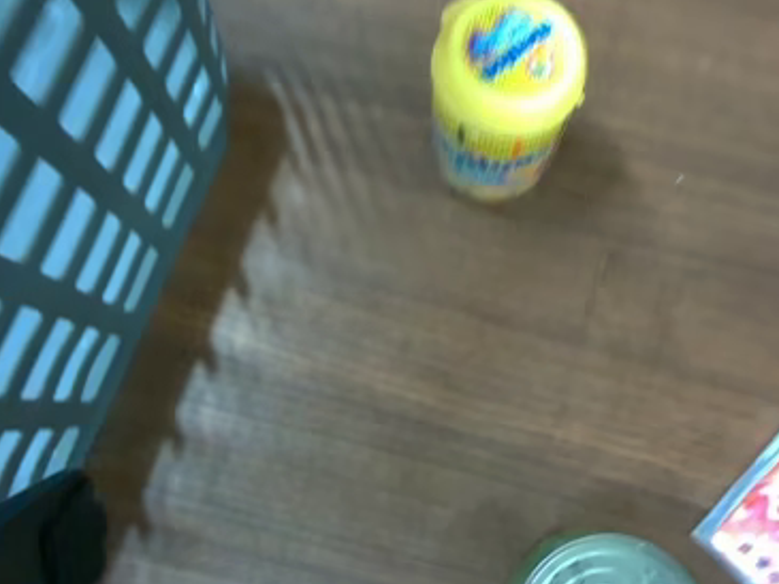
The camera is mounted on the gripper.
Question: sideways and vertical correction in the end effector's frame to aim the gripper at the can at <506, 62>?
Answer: Right by 21mm, up by 28mm

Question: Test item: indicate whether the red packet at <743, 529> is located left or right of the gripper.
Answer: Right

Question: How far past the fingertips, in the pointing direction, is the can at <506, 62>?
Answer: ~181mm

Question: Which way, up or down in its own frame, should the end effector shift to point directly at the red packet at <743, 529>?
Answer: Down

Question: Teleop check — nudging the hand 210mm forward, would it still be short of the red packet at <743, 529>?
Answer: No

